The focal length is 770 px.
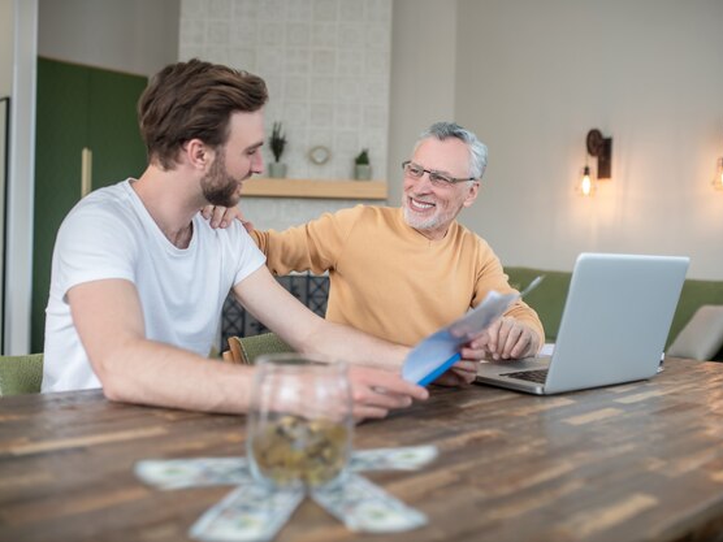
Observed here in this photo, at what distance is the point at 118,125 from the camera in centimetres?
622

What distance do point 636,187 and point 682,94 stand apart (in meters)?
0.65

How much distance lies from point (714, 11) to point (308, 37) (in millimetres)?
2859

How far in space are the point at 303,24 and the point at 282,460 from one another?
559cm

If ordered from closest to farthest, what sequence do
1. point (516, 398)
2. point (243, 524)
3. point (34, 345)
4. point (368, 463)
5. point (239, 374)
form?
point (243, 524)
point (368, 463)
point (239, 374)
point (516, 398)
point (34, 345)

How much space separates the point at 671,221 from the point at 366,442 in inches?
175

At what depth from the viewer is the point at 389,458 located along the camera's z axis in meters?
0.94

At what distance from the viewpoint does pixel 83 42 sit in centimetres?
606

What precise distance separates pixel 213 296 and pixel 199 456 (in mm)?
858

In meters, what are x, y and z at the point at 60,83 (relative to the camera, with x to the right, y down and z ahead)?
(-2.29, -1.43, 5.89)

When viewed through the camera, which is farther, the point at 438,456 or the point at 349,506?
the point at 438,456

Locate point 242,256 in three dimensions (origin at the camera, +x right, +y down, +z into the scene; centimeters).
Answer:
(-28, -3, 180)

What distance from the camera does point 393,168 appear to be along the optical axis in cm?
639

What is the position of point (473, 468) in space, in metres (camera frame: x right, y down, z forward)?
(0.13, 0.24, 0.92)

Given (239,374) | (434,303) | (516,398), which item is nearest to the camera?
(239,374)

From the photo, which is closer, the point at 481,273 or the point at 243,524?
the point at 243,524

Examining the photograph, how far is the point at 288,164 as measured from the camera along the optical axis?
5971mm

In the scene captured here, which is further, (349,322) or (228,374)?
(349,322)

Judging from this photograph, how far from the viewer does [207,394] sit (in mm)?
1129

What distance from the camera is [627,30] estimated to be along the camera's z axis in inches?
207

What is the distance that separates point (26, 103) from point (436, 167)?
11.5 ft

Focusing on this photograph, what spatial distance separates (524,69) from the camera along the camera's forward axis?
5.97 meters

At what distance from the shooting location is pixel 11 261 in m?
4.82
